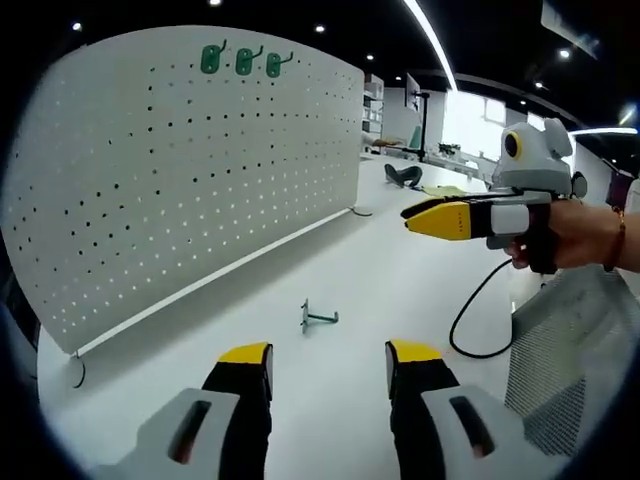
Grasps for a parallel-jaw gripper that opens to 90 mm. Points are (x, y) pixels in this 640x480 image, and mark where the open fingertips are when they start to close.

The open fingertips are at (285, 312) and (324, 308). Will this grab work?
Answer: Yes

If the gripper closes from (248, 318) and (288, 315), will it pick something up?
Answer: No

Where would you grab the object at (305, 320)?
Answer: [[299, 304], [313, 335]]

